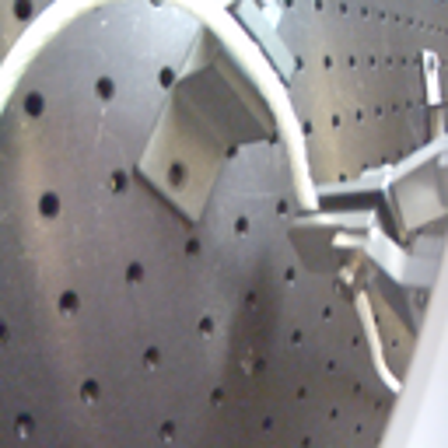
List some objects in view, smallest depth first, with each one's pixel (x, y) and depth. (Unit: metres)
metal plate: [127, 323], 0.123 m
metal angle bracket: [211, 106], 0.127 m

